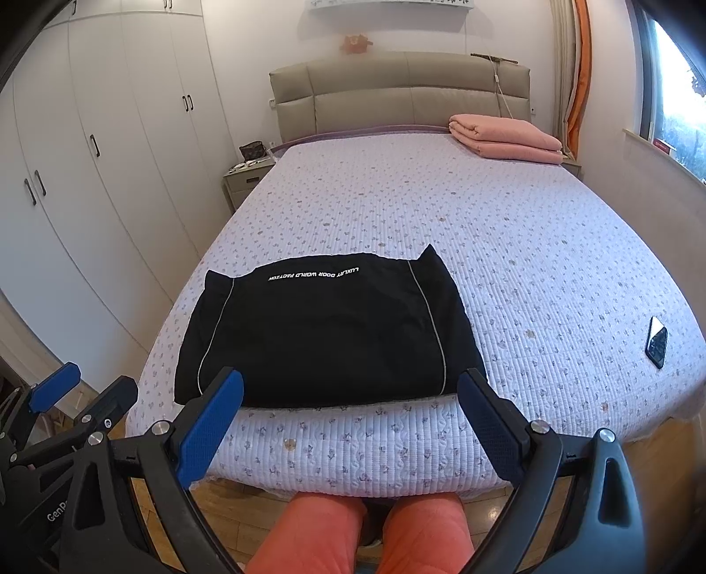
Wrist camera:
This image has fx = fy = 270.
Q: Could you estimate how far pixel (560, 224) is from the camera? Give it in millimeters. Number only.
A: 814
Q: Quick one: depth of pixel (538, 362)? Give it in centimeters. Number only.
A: 48.0
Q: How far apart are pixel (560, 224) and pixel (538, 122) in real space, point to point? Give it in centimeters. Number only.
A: 158.3
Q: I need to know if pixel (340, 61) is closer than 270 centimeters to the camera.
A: yes
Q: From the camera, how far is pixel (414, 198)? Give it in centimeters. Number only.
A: 102.0
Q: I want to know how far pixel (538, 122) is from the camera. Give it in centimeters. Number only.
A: 155.5
